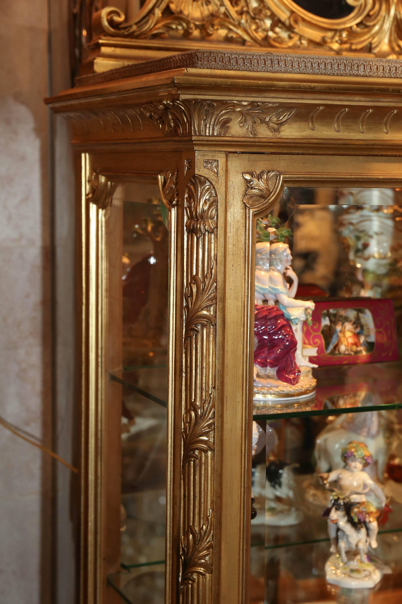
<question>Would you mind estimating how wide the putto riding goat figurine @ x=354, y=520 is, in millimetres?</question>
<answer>A grasp on the putto riding goat figurine @ x=354, y=520 requires a jaw opening of about 85 millimetres.</answer>
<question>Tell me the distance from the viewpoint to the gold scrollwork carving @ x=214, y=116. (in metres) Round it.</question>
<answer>The gold scrollwork carving @ x=214, y=116 sits 1.15 metres from the camera.</answer>
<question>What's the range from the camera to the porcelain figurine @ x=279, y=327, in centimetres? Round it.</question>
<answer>In this image, the depth of the porcelain figurine @ x=279, y=327 is roughly 129 centimetres.</answer>
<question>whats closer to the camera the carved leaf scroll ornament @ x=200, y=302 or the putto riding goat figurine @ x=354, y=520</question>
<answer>Between the putto riding goat figurine @ x=354, y=520 and the carved leaf scroll ornament @ x=200, y=302, the nearer to the camera turns out to be the carved leaf scroll ornament.</answer>
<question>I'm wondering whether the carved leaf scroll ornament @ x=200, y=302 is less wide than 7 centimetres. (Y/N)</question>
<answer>Y</answer>
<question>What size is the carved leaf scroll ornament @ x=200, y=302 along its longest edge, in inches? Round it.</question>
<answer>The estimated length of the carved leaf scroll ornament @ x=200, y=302 is 4 inches.</answer>
